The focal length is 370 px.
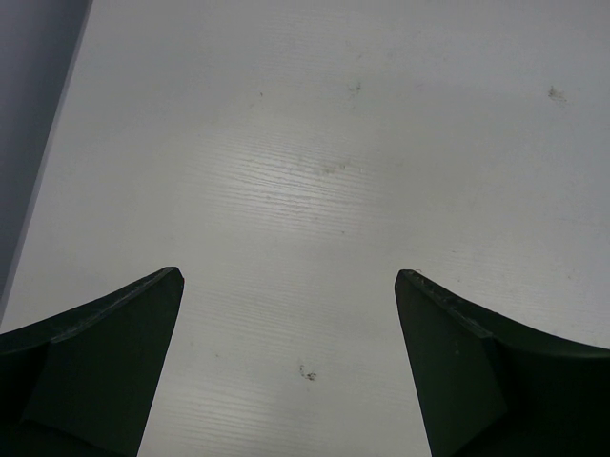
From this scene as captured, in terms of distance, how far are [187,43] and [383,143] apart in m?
0.223

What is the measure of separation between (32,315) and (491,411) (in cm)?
38.5

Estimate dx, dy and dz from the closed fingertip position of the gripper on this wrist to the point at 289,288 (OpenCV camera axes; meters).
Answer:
(-0.006, 0.032, 0.184)

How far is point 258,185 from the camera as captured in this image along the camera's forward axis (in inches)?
13.77

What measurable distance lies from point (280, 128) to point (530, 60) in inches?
10.13

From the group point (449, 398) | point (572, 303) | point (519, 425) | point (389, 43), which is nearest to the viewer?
point (519, 425)

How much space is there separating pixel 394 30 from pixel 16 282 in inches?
17.20

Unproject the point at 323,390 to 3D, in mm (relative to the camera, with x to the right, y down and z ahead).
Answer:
(19, 134, 319)

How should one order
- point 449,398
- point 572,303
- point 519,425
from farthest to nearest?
point 572,303, point 449,398, point 519,425

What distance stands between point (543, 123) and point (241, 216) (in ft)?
0.993

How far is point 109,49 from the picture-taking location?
1.234 ft

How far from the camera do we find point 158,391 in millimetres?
321

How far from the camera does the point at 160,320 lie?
0.128 m

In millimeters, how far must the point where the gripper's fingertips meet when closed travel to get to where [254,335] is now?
196

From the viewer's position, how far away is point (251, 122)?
14.18 inches

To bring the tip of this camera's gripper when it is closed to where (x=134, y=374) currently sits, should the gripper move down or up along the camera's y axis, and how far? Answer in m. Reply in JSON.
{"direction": "down", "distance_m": 0.024}

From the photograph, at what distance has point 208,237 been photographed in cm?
34.2

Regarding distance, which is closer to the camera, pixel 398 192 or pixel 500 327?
pixel 500 327

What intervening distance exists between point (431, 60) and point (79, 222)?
37.5 centimetres

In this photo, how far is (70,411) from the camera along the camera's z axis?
7.9cm

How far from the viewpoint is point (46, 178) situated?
1.166ft

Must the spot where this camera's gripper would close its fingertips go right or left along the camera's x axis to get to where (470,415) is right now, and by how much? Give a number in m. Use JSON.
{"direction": "right", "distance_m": 0.044}

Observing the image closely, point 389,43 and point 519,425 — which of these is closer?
point 519,425

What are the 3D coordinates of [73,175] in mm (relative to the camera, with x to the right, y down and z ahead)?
(-219, -57, 355)

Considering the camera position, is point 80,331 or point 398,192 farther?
point 398,192

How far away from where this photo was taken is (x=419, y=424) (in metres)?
0.313

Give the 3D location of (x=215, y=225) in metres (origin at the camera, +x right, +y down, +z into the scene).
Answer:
(-0.079, -0.009, 0.344)
